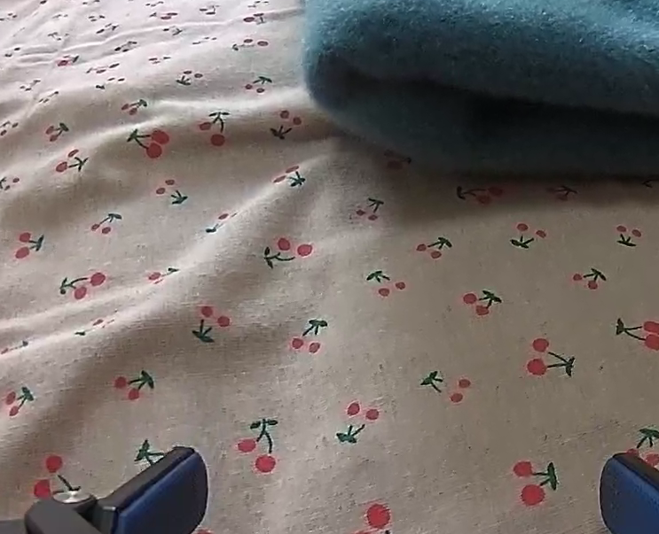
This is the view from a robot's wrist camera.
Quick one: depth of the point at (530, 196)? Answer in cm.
Relative to the camera, the point at (530, 196) sits at a depth of 25.1 centimeters.

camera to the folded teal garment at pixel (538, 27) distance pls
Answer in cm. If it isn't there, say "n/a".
The folded teal garment at pixel (538, 27) lies at roughly 21.7 centimeters from the camera.

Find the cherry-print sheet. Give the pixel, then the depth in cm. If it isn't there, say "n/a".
(308, 311), 22.2 centimeters

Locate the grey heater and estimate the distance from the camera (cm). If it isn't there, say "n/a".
n/a

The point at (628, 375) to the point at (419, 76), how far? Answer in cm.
The vector from the point at (628, 375) to the point at (419, 76) has a length of 12.1 centimeters.

